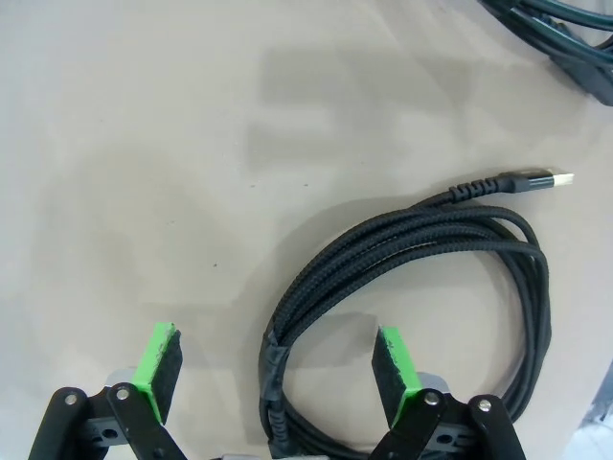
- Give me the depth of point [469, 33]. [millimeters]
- That's 108 mm.
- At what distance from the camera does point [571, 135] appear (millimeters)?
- I'd say 108 mm.
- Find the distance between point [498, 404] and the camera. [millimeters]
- 82 mm.
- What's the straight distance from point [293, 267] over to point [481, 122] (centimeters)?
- Somewhere around 10.1 cm.
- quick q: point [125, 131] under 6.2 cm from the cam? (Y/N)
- N
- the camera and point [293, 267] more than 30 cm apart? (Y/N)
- N
